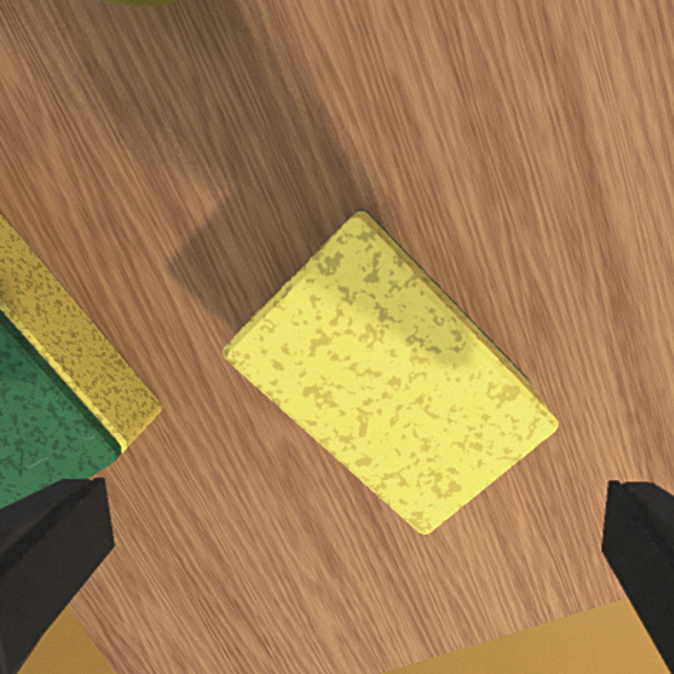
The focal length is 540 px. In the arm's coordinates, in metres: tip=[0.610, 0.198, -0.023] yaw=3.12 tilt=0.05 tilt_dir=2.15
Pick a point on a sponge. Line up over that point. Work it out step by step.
Sponge: at (391, 375)
Where the gripper would land: (362, 421)
Offset right in the picture ~ 0.009 m
Offset up in the picture ~ 0.014 m
Picture right, in the arm's axes = (cos(yaw), sin(yaw)) = (cos(3.12), sin(3.12)) = (-1.000, 0.022)
Picture up, in the arm's axes = (-sin(yaw), cos(yaw)) = (-0.022, -1.000)
Move = offset right * picture right + offset up * picture up = 0.009 * (-1.000, 0.022) + 0.014 * (-0.022, -1.000) = (-0.009, -0.014) m
New position = tip + move = (0.610, 0.198) + (-0.009, -0.014) = (0.601, 0.184) m
Length of the move = sqrt((-0.009)**2 + (-0.014)**2) = 0.017 m
Lined up before the move (within 0.02 m)? 0.017 < 0.02, so yes
